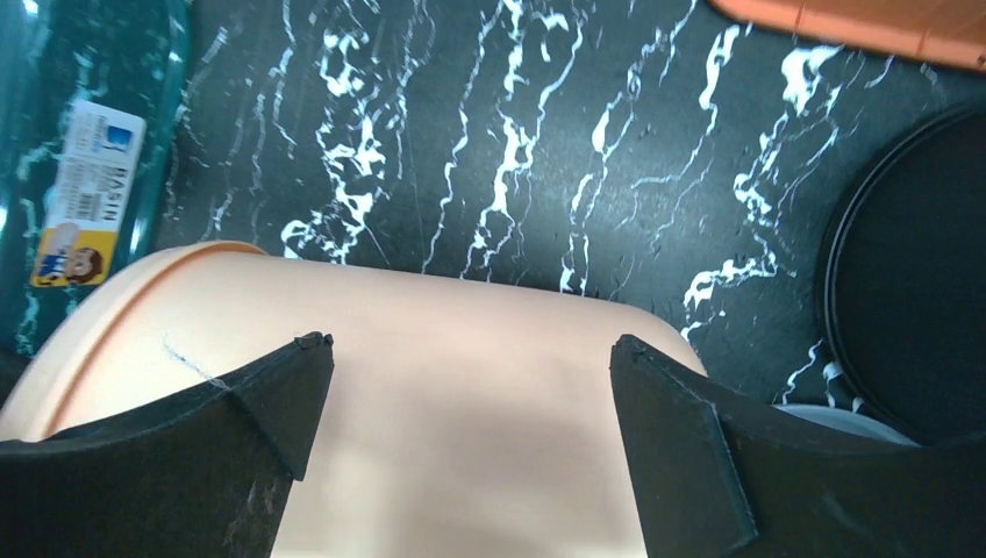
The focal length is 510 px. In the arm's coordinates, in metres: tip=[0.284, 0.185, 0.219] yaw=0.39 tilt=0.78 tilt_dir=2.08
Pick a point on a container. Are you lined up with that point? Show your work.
Container: at (466, 465)
Spot straight below the gripper: (515, 280)
Gap right in the image ≈ -0.002 m
Gap up in the image ≈ -0.039 m
Image right, in the arm's axes = (cos(yaw), sin(yaw)) = (cos(0.39), sin(0.39)) = (0.925, 0.380)
Image up, in the arm's axes = (-sin(yaw), cos(yaw)) = (-0.380, 0.925)
Move = gap right × image right + gap up × image up = -0.002 × (0.925, 0.380) + (-0.039) × (-0.380, 0.925) = (0.013, -0.037) m
Goal = tip + move = (0.284, 0.185) + (0.013, -0.037) = (0.297, 0.148) m
Distance to move = √(0.013² + (-0.037)²) = 0.039 m
Lined up (within 0.02 m)? 0.039 ≥ 0.02, so no
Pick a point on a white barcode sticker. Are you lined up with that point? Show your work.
White barcode sticker: at (104, 138)
Spot straight below the gripper: (515, 280)
Gap right in the image ≈ -0.269 m
Gap up in the image ≈ 0.097 m
Image right, in the arm's axes = (cos(yaw), sin(yaw)) = (cos(0.39), sin(0.39)) = (0.925, 0.380)
Image up, in the arm's axes = (-sin(yaw), cos(yaw)) = (-0.380, 0.925)
Move = gap right × image right + gap up × image up = -0.269 × (0.925, 0.380) + 0.097 × (-0.380, 0.925) = (-0.286, -0.012) m
Goal = tip + move = (0.284, 0.185) + (-0.286, -0.012) = (-0.002, 0.173) m
Distance to move = √((-0.286)² + (-0.012)²) = 0.286 m
Lined up (within 0.02 m)? 0.286 ≥ 0.02, so no
